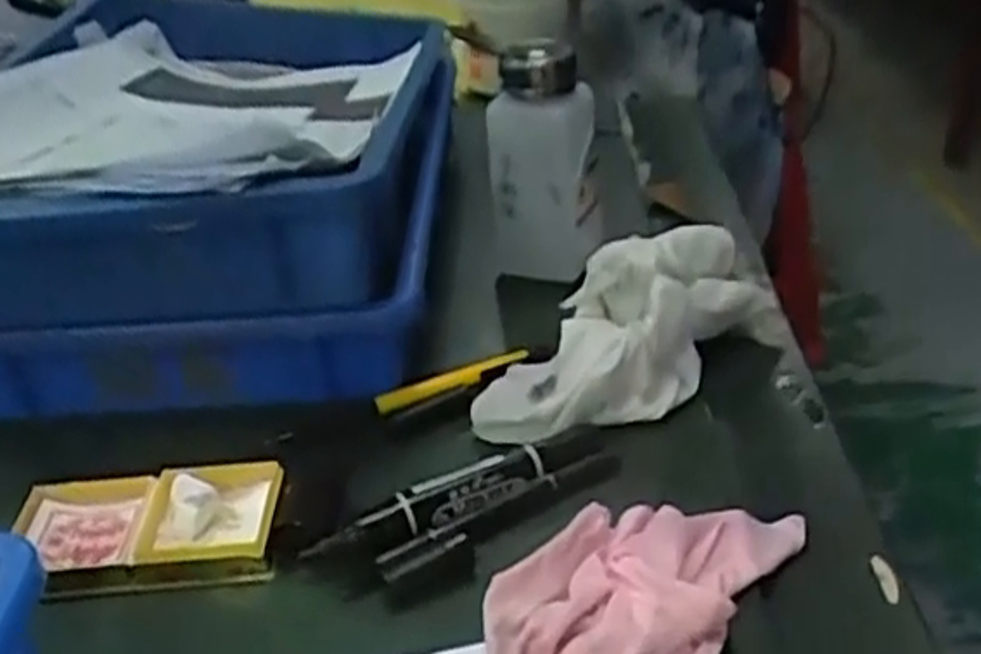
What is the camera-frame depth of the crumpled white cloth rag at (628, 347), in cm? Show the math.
Edges: (476, 436), (751, 280)
True size across the line of sight ≈ 15.5 cm
Apparent size = √((751 − 476)² + (436 − 280)²) = 316 px
Focal length ≈ 1050 px
Distance = focal length × true size ÷ apparent size = 1050 × 15.5 ÷ 316 = 51.5 cm
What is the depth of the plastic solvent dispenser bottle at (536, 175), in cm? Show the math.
Edges: (538, 39), (550, 281)
True size across the line of sight ≈ 13.1 cm
Apparent size = √((550 − 538)² + (281 − 39)²) = 242 px
Distance = focal length × true size ÷ apparent size = 1050 × 13.1 ÷ 242 = 56.8 cm
